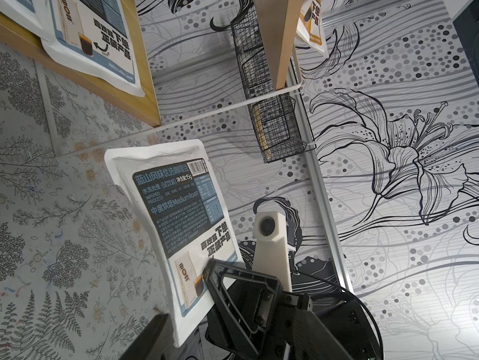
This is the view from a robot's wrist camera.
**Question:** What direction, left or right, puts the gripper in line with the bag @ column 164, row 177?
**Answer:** Left.

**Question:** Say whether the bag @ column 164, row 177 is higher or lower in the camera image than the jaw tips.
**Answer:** Higher.

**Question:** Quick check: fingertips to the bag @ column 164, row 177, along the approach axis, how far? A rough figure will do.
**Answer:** 10cm.

